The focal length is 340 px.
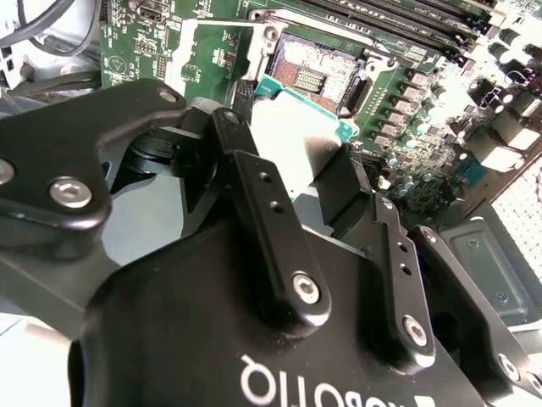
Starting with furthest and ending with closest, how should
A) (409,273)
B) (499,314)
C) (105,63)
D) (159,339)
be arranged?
1. (105,63)
2. (499,314)
3. (409,273)
4. (159,339)

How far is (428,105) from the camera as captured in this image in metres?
0.24

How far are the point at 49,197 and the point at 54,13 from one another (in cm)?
14.8

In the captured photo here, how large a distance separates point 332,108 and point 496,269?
0.16m

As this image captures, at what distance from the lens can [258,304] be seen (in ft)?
0.23

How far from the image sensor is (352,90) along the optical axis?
0.24 m

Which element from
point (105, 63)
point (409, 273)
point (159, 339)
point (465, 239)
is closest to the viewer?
point (159, 339)

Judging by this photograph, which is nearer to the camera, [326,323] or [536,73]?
[326,323]

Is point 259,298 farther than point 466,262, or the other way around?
point 466,262

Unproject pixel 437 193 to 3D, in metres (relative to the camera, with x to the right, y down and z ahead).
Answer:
(0.153, -0.008, 0.304)

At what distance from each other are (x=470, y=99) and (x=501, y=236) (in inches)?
4.05

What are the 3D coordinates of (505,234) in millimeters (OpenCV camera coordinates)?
(172, 23, 242)

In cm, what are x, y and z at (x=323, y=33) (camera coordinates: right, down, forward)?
(3.4, -10.7, 21.3)

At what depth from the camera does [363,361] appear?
0.07m

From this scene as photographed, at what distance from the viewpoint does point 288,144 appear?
0.15 metres

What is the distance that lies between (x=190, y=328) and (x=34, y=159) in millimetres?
45

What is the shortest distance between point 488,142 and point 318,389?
0.25m

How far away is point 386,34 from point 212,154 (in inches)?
6.37

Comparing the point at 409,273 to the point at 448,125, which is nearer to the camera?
the point at 409,273

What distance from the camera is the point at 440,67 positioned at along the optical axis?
0.23m

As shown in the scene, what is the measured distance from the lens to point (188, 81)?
0.24 metres

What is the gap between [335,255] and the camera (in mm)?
90

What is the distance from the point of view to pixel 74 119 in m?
0.08
